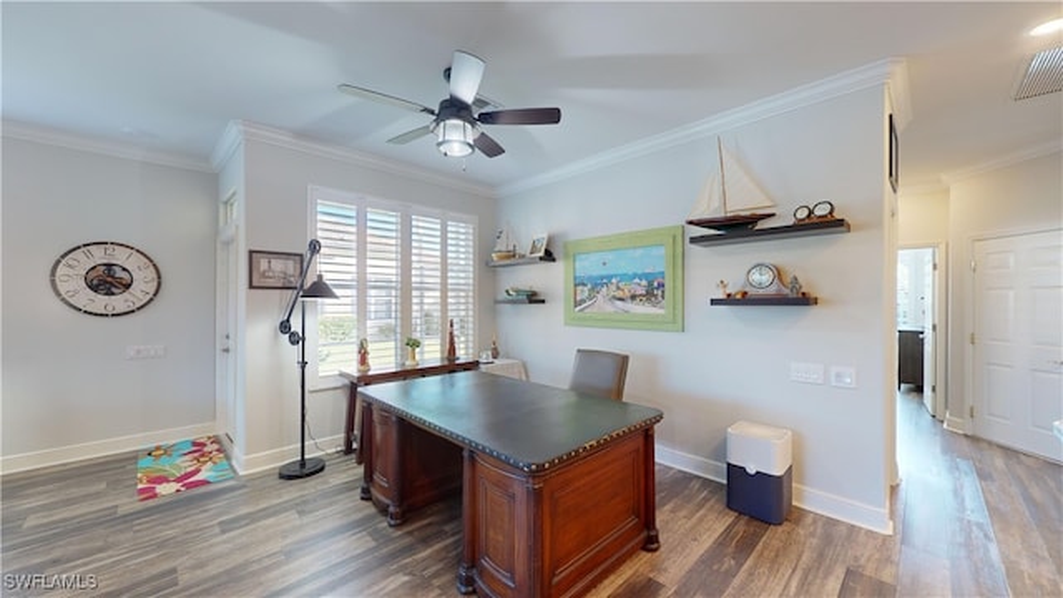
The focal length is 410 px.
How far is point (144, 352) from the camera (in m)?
3.943
